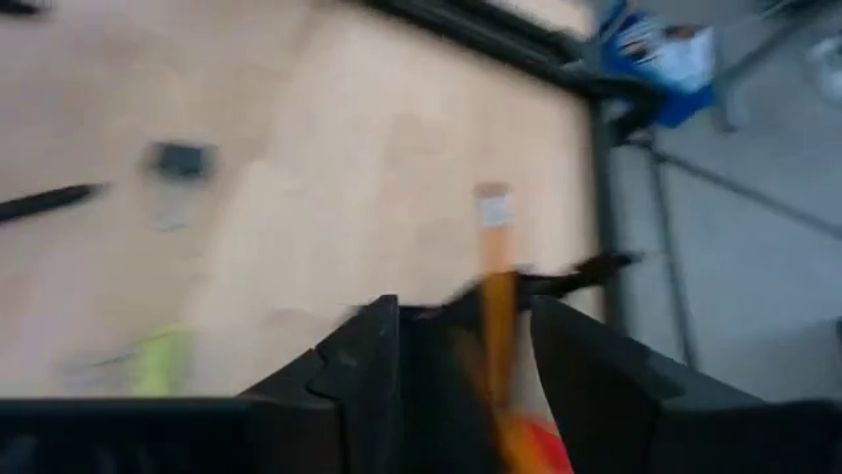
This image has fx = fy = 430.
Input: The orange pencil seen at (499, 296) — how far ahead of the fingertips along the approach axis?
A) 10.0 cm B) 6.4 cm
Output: A) 10.0 cm
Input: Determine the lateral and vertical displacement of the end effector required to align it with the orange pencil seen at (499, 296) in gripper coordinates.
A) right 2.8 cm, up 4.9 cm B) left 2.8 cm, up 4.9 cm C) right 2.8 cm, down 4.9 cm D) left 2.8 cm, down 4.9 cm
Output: C) right 2.8 cm, down 4.9 cm
